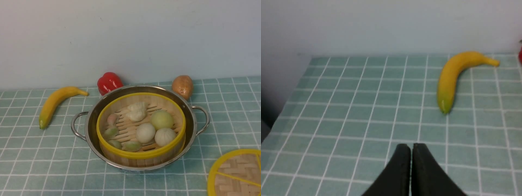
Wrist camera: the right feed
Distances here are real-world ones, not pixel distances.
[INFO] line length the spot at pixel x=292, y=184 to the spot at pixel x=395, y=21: 0.357 metres
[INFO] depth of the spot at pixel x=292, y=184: 0.398 metres
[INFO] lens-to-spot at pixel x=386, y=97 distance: 0.493 metres
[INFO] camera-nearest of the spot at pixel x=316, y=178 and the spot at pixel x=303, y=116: The spot at pixel x=316, y=178
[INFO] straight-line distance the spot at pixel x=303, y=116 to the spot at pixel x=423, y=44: 0.295 metres
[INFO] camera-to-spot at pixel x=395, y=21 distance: 0.515 metres
